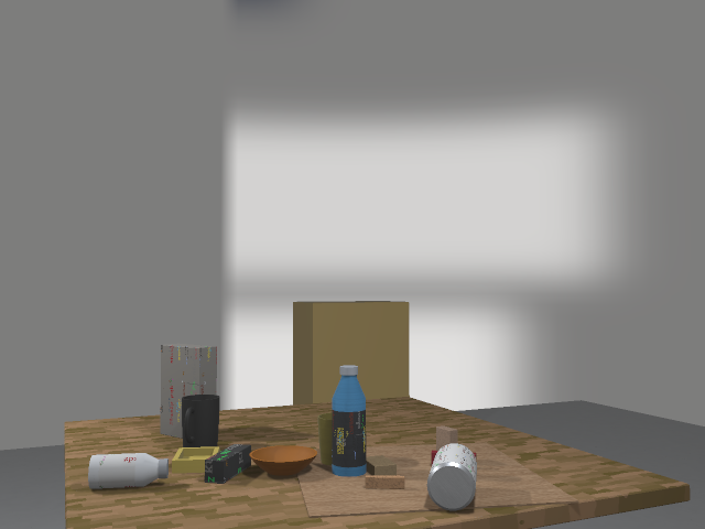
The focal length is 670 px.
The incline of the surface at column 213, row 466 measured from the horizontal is 89 degrees.
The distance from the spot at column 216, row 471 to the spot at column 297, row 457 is 155mm.
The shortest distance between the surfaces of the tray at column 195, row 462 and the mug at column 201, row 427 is 31mm.
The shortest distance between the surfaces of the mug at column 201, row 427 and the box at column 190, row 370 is 15mm.
